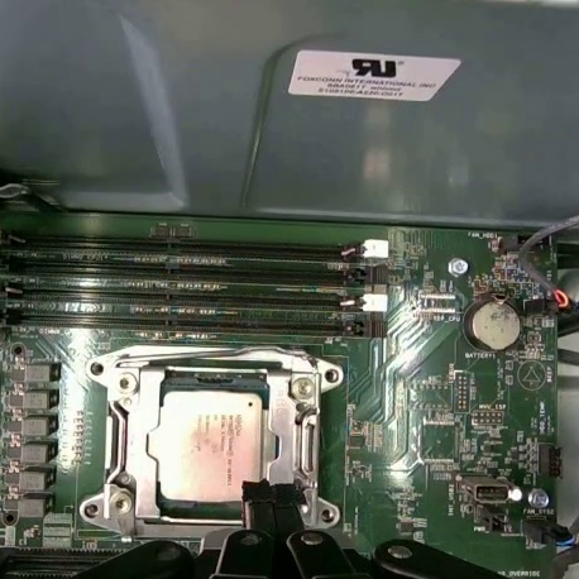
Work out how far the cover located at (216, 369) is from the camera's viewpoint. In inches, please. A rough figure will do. 8in.
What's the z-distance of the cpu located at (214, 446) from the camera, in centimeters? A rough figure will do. 19cm.
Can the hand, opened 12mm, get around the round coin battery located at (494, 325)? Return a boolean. False
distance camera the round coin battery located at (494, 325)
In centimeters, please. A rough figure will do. 20cm.
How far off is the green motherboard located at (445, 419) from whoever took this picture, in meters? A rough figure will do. 0.21m.
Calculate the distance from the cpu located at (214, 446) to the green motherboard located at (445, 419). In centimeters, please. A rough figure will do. 10cm.
